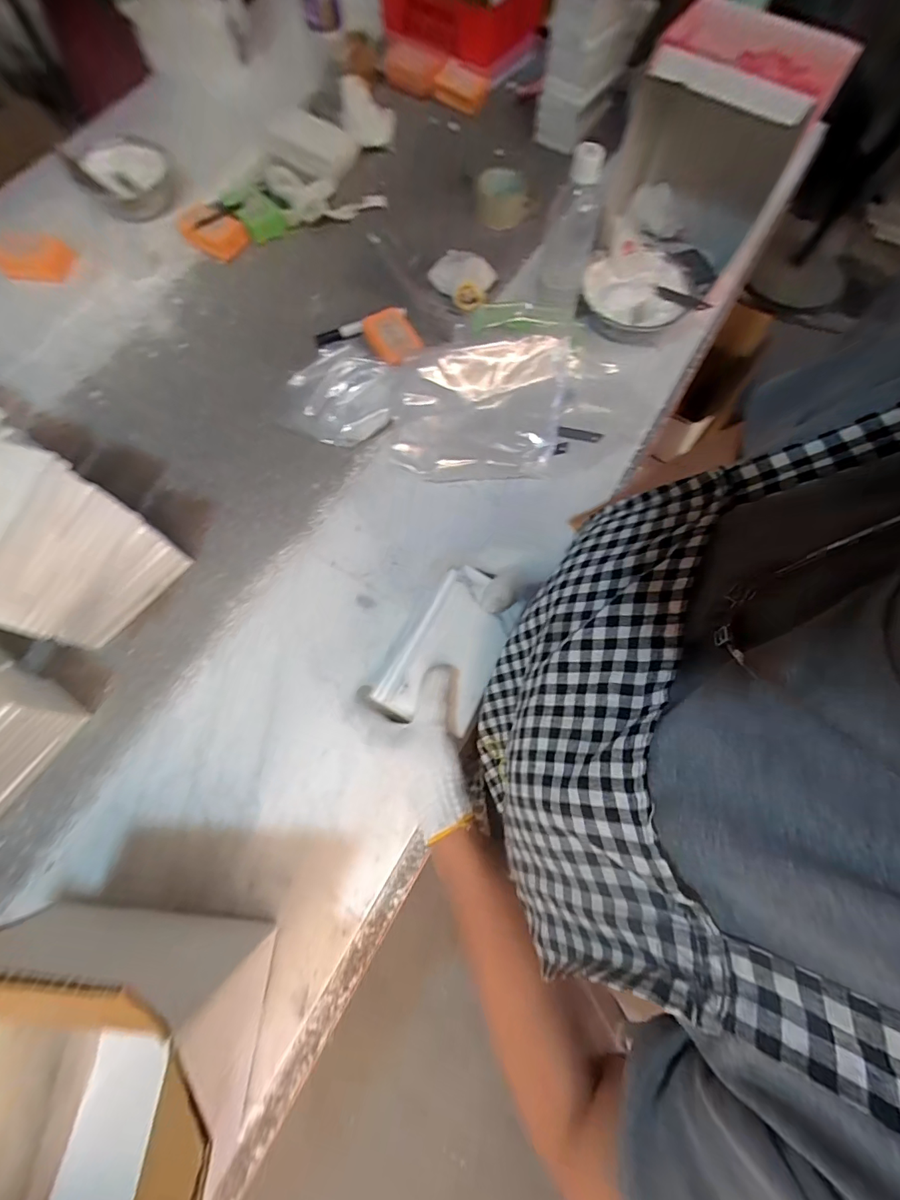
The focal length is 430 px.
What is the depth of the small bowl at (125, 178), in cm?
73.9
